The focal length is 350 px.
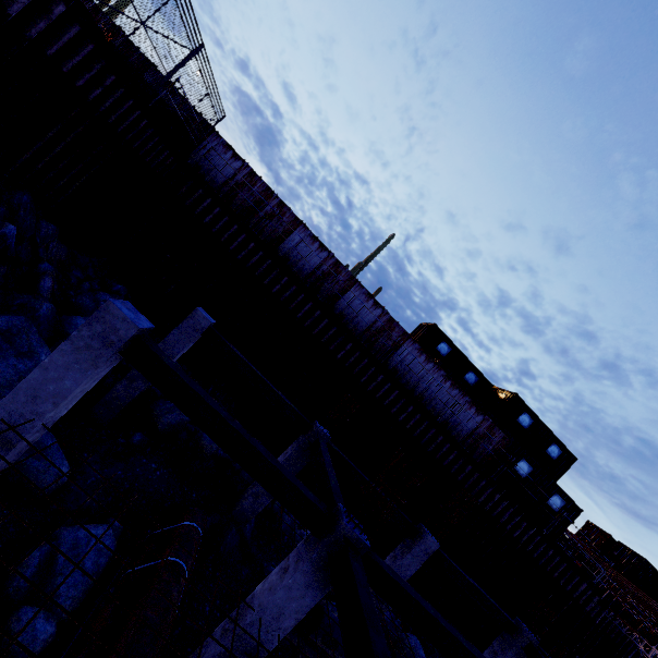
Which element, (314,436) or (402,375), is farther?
(402,375)

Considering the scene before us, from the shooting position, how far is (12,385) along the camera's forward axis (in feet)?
25.1

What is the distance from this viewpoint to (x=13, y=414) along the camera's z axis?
16.3 ft

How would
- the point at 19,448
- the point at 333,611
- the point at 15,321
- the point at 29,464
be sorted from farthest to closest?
the point at 333,611, the point at 15,321, the point at 29,464, the point at 19,448

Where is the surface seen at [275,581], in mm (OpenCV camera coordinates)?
(-884, 4212, 5820)

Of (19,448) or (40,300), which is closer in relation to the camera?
(19,448)

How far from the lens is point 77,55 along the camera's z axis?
7.60m

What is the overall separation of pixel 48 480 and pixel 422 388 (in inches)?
612

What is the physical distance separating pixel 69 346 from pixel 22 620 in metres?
4.40

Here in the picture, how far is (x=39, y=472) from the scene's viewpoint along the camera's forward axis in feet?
23.2

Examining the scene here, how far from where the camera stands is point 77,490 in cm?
805

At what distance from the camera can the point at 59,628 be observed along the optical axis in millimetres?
6429

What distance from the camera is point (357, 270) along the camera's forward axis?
28592mm

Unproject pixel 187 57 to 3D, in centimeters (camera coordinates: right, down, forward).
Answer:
(-441, -857, 1092)

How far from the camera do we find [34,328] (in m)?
8.53

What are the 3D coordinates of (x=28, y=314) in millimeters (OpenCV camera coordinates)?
(-7614, -381, 8779)

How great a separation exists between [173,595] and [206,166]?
16654mm

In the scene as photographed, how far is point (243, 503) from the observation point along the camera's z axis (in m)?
10.4

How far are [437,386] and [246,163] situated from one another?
14.8 meters

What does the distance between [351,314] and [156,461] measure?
1093 cm

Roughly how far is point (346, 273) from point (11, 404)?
14.4 m

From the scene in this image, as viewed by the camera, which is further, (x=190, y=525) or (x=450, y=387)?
(x=450, y=387)

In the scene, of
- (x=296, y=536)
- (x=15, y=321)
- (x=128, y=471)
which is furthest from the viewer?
(x=296, y=536)
